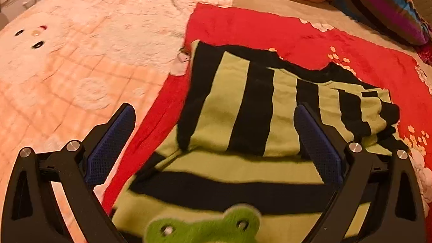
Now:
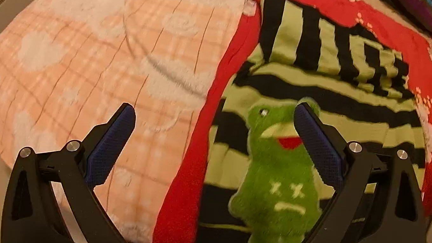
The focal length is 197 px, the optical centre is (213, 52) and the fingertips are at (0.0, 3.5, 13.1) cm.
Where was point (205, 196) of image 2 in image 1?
out of view
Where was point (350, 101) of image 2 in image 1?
[313, 189]
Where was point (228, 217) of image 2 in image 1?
out of view
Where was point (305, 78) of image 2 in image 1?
[244, 169]
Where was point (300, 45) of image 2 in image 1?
[238, 123]
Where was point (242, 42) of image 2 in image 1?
[158, 119]
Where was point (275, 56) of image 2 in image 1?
[198, 143]
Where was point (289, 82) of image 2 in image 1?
[216, 180]
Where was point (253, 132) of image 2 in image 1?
out of view
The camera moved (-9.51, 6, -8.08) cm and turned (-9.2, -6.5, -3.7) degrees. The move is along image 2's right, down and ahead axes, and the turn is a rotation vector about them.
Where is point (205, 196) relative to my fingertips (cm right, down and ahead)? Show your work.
Same point in image 1: out of view, so can't triangulate
Depth by eye ≈ 14.5 cm
Right of the camera ≈ -0.7 cm
Down from the camera ≈ 13.3 cm
From the fingertips = (right, down, depth) − fingertips = (-0.7, 13.3, 14.5) − (0.0, 3.5, 13.1) = (-0.7, 9.8, 1.4) cm
If I closed now, would that point be between the fingertips? no
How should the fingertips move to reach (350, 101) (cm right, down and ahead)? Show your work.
Same point in image 1: (313, 189)
Lens distortion: too large to triangulate
Depth by eye ≈ 25.5 cm
Right of the camera ≈ 22.1 cm
Down from the camera ≈ 8.0 cm
From the fingertips = (right, down, depth) − fingertips = (22.1, 8.0, 25.5) − (0.0, 3.5, 13.1) = (22.1, 4.5, 12.4) cm
If I closed now, would that point be between the fingertips? no
